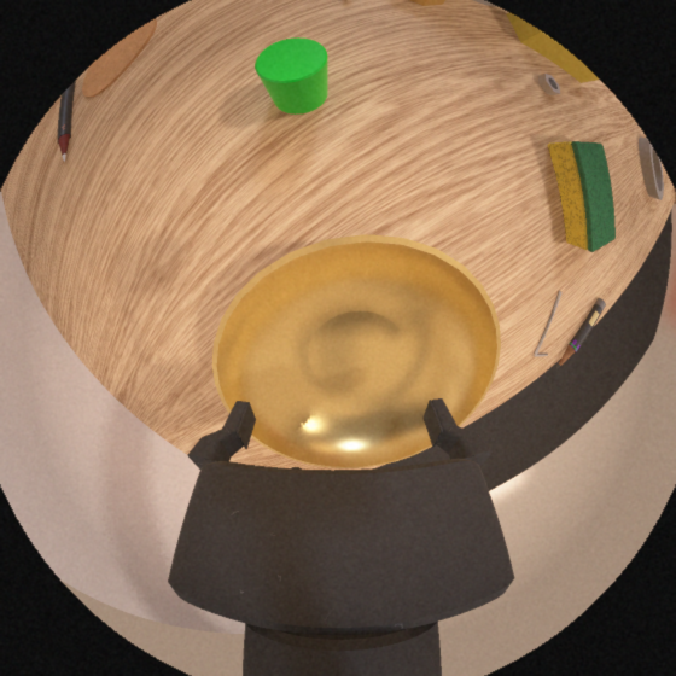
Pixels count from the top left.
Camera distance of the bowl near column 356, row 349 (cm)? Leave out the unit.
16.6
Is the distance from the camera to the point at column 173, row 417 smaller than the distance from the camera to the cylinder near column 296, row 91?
No
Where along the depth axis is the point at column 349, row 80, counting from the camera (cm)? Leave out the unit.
7.3
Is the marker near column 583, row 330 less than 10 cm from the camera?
No
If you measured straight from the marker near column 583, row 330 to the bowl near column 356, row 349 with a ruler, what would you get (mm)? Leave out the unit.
280
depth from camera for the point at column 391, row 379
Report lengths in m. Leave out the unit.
0.182
